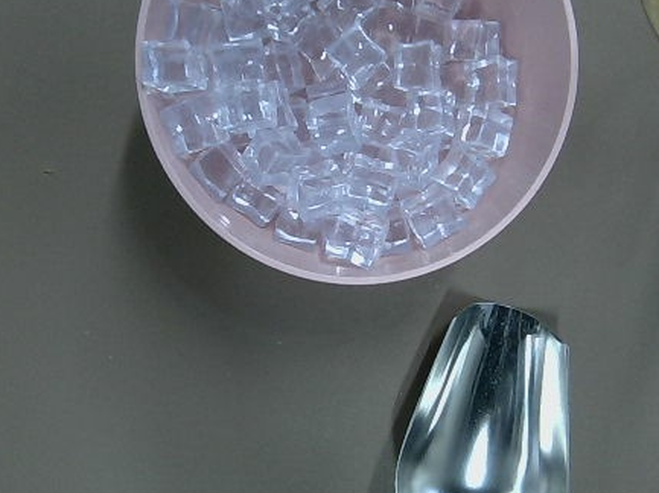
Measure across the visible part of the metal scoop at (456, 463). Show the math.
Physical size ≈ 9.7 cm
Edge pixels: (397, 463), (568, 463)
Apparent size = 568 - 397 = 171 px
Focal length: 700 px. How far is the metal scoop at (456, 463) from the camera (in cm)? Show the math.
Depth = focal length · physical size / apparent size = 700 · 9.7 / 171 = 39.7 cm
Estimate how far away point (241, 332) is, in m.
0.42
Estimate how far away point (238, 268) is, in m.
0.42
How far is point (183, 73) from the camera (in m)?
0.32
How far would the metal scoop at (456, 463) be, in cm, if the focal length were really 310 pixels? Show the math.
Depth = focal length · physical size / apparent size = 310 · 9.7 / 171 = 17.6 cm
